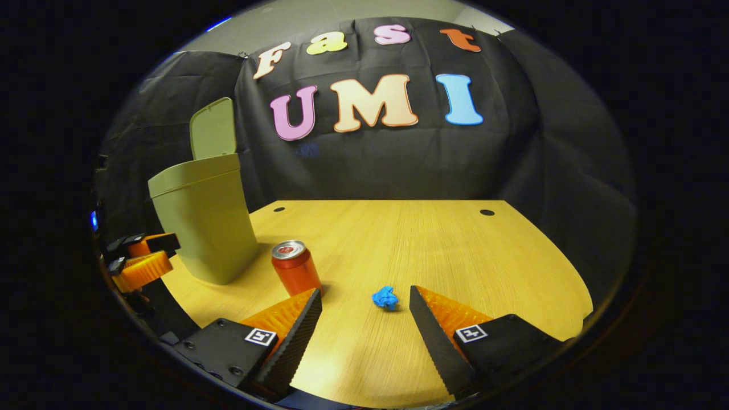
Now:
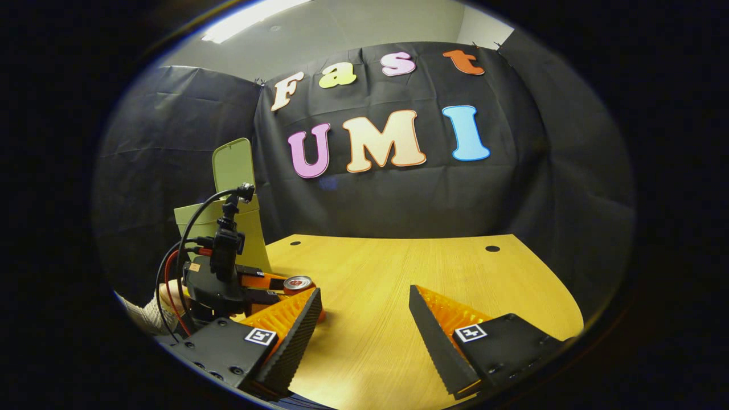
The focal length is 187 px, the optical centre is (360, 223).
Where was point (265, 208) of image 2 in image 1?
[246, 175]
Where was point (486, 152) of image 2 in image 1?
[480, 119]
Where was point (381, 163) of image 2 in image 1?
[371, 122]
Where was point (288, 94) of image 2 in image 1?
[272, 62]
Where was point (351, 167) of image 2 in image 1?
[338, 127]
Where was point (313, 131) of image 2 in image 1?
[298, 94]
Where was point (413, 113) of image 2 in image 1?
[406, 77]
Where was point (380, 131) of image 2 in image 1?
[371, 92]
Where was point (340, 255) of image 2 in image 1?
[329, 218]
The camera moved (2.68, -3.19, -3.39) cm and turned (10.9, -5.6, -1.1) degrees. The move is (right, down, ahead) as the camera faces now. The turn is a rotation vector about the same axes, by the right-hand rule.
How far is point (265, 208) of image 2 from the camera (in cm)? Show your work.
In image 1: (246, 175)
Lens distortion: too large to triangulate
Depth by eye: about 103.2 cm
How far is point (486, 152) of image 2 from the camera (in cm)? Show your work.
In image 1: (480, 119)
Lens distortion: too large to triangulate
Depth by eye: about 57.8 cm
